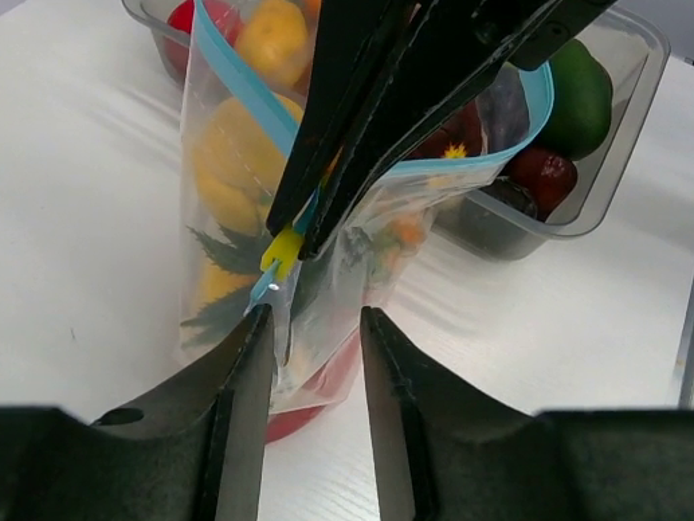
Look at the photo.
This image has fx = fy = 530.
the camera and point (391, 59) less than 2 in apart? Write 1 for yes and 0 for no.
0

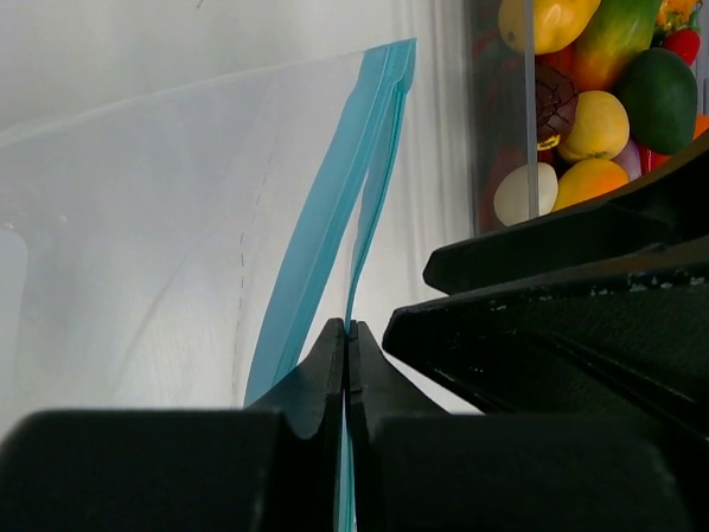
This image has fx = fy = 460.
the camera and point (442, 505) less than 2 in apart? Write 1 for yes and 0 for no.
1

